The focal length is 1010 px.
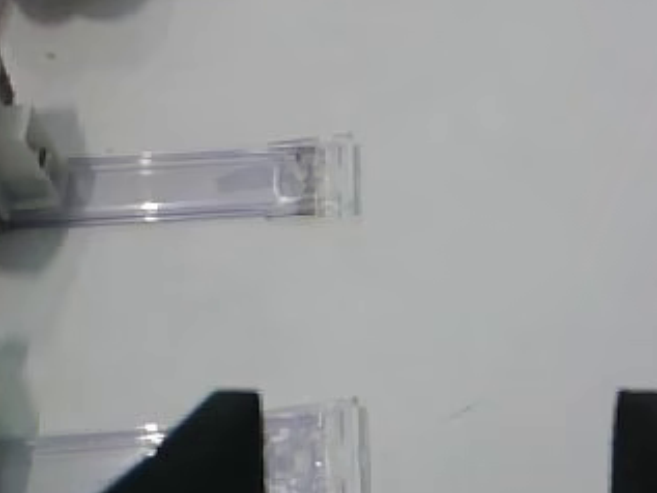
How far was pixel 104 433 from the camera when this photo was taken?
361mm

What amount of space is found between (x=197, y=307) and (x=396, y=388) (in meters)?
0.083

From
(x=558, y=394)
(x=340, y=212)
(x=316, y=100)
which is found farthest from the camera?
(x=316, y=100)

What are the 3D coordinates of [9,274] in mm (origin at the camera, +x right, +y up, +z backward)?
(-122, -11, -408)

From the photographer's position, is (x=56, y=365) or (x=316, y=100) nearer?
(x=56, y=365)

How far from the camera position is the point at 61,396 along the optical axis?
37.2 centimetres

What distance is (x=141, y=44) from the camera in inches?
18.94

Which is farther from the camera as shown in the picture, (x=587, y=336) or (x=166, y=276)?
(x=166, y=276)

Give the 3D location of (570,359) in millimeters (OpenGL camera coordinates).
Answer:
(88, -41, -359)

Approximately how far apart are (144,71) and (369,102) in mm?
105

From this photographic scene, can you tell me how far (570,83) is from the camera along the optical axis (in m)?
0.442

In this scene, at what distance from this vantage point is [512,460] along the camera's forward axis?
339 millimetres

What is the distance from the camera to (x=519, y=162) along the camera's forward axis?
417mm

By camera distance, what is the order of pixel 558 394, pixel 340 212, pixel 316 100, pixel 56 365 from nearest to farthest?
pixel 558 394 → pixel 56 365 → pixel 340 212 → pixel 316 100

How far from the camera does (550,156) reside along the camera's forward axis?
0.418 m

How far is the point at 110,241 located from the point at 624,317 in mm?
202

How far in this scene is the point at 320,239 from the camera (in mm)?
403

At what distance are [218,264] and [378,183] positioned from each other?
7.3 centimetres

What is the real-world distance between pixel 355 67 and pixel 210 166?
8.3cm

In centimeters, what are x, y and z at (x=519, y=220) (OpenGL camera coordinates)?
(7.6, 1.0, -39.9)

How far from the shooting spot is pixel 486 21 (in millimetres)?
470

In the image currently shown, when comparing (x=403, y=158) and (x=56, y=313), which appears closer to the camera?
(x=56, y=313)

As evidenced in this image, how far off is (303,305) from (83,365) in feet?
0.267
